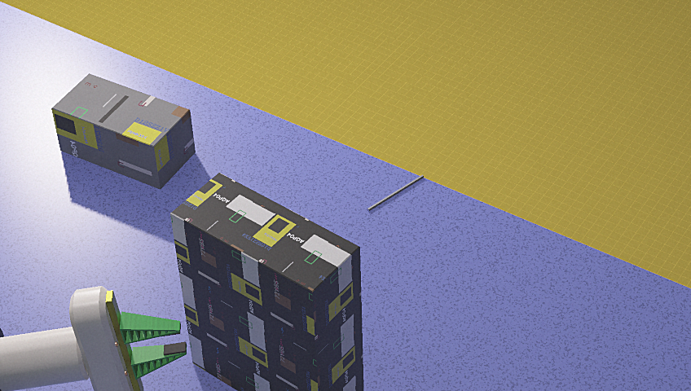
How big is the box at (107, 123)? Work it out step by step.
Actual size ≈ 16.1 cm
Edge pixels: (55, 104), (192, 155)
Size in pixels = √((192 − 55)² + (155 − 104)²) = 146 px
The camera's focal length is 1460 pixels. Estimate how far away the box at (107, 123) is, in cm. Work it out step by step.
Distance = focal length × actual size / size in pixels = 1460 × 16.1 / 146 = 161.0 cm
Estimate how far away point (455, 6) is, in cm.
323.8
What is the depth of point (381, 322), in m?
1.466
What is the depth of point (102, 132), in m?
1.602
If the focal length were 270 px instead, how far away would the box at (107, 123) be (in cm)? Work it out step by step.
Distance = focal length × actual size / size in pixels = 270 × 16.1 / 146 = 29.8 cm
